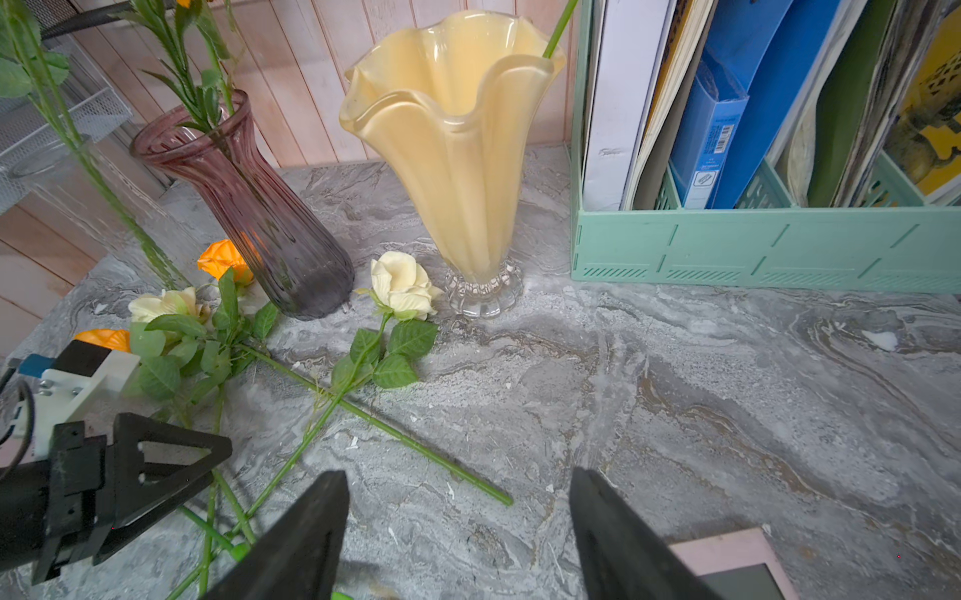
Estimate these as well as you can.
<question>Estimate how far from the lens the mint-green file holder is. (in inches)</question>
<answer>11.9 in</answer>
<question>Quick one: depth of the cream bloom at x=405, y=290? (in inches)</question>
<answer>13.8 in</answer>
<question>Longest visible extent of the cream bloom at x=405, y=290? (in inches)</question>
<answer>3.1 in</answer>
<question>How wide does the cream bloom at x=405, y=290 measure? (in inches)</question>
<answer>2.2 in</answer>
<question>Distance, the cream bloom at x=405, y=290 to the mint-green file holder at x=756, y=257? (in inches)</question>
<answer>13.0 in</answer>
